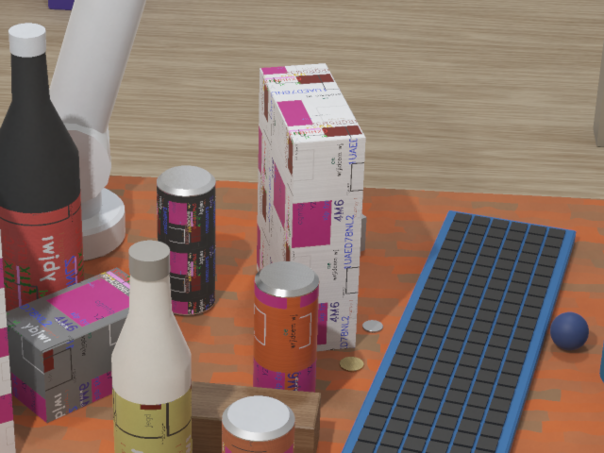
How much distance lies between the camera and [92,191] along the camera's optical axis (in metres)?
1.682

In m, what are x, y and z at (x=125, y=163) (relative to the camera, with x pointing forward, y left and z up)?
(3.714, 0.370, 0.132)

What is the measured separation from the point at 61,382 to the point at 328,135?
305 mm

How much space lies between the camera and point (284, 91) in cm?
156.3

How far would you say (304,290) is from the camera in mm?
1432

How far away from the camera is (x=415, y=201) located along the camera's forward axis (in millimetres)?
1836

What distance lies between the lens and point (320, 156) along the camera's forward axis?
1490mm

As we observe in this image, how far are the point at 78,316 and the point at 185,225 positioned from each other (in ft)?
0.468

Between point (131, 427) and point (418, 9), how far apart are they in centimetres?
323.3

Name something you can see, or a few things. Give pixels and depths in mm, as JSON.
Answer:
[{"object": "coin", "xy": [372, 326], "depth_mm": 1626}, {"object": "can", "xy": [188, 236], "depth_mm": 1588}]

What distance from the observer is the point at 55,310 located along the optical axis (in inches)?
59.24

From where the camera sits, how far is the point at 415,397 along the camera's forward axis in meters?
1.505

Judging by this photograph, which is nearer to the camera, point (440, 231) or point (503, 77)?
point (440, 231)

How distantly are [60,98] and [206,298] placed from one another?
0.761 feet

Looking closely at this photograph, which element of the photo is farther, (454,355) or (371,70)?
(371,70)

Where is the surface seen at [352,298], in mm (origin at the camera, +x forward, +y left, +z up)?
(1570, -45, -64)

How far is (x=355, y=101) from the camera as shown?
400.0 cm

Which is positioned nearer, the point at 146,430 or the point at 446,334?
the point at 146,430
